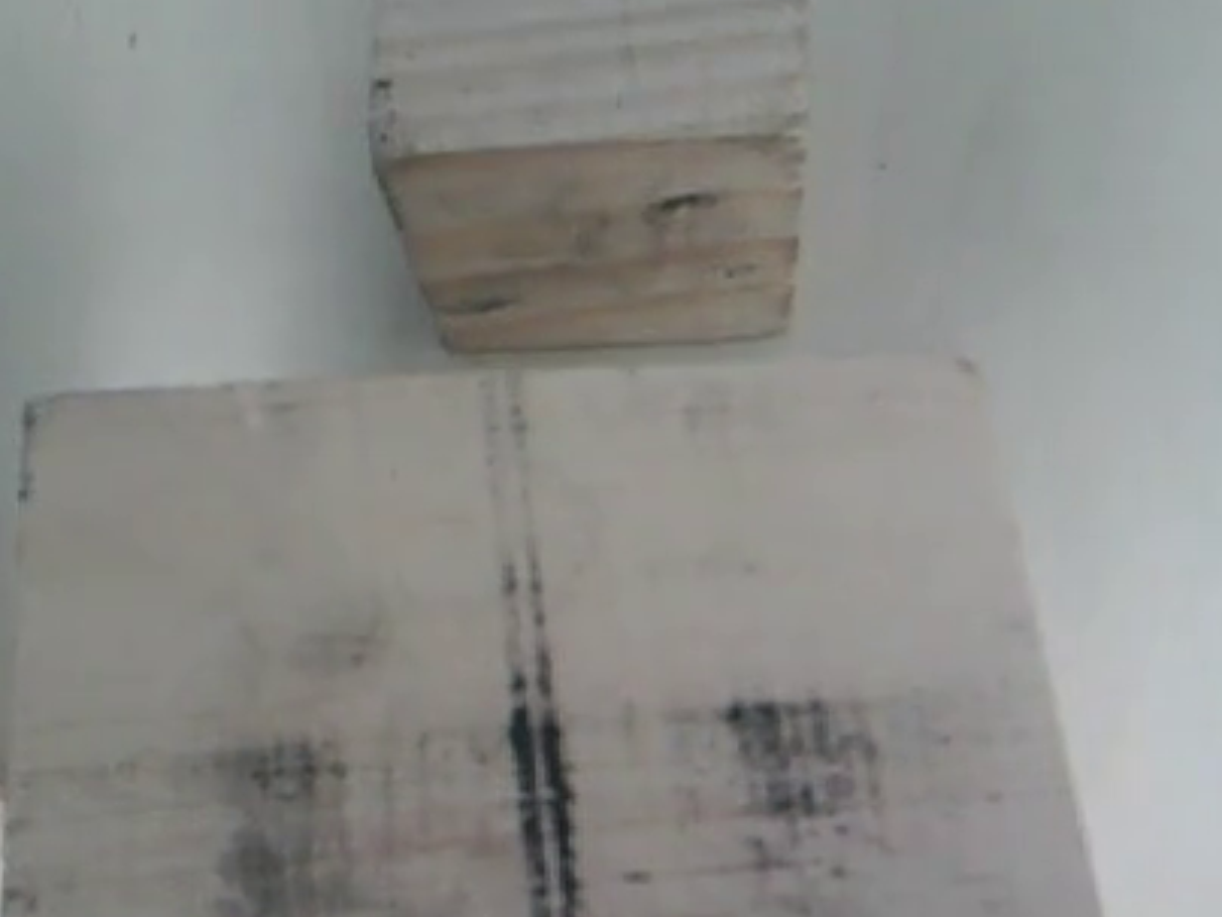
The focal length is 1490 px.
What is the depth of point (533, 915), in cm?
10.1
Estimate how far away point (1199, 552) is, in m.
0.190
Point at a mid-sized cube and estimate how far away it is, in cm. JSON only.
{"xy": [585, 140], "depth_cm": 16.1}
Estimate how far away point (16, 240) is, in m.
0.225
